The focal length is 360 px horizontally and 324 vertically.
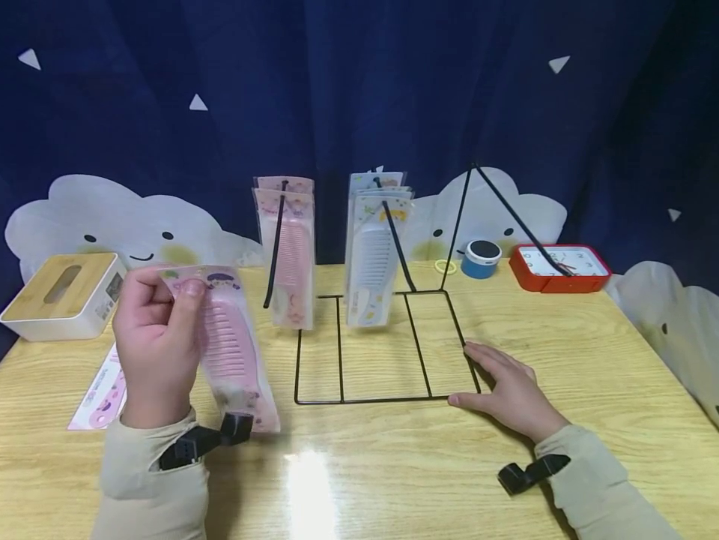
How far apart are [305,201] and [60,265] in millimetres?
502

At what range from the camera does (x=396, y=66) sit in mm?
436

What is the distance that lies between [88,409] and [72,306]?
0.17 m

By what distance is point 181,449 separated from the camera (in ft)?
0.94

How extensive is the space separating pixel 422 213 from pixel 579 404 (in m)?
0.38

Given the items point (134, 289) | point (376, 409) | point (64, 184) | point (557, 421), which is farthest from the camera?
point (64, 184)

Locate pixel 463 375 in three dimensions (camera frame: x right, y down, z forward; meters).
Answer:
(0.149, 0.168, 0.521)

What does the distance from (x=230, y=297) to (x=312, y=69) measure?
1.036 ft

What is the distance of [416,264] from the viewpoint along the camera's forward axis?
0.70 metres

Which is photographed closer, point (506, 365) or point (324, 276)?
point (506, 365)

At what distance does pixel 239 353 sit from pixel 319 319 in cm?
26.4

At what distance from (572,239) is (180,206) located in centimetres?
71.1

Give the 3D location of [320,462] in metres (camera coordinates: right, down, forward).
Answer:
(-0.047, 0.256, 0.429)

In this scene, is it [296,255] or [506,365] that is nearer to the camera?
[296,255]

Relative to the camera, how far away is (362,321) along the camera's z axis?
540 mm

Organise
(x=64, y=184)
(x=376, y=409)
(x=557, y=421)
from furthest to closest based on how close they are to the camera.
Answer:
(x=64, y=184) > (x=376, y=409) > (x=557, y=421)

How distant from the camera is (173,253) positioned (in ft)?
2.12

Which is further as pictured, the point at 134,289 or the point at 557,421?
the point at 557,421

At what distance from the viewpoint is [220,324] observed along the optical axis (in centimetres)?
31.2

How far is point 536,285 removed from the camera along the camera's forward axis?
0.65 meters

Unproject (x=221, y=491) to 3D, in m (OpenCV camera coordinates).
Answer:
(-0.158, 0.281, 0.405)

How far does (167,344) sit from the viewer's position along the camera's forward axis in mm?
271

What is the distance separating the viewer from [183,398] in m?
0.30
